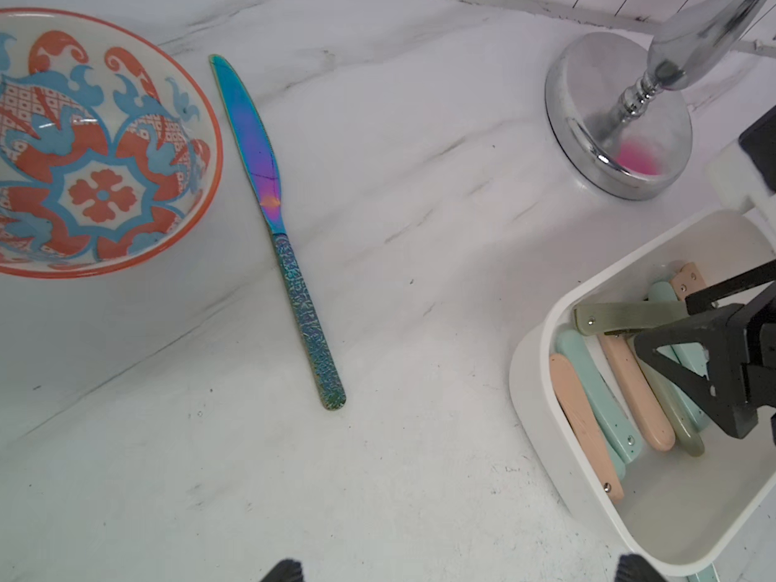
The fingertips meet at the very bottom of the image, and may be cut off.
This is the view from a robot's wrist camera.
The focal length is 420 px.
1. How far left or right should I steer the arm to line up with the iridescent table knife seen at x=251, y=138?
11.9 centimeters left
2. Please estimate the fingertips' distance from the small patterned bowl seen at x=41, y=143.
27.4 centimeters
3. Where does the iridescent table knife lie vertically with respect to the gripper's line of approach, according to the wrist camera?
7.5 centimeters up
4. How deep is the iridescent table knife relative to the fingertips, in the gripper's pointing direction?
22.2 centimeters
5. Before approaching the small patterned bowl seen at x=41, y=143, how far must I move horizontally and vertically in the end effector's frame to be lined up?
20.4 centimeters left, 7.5 centimeters up
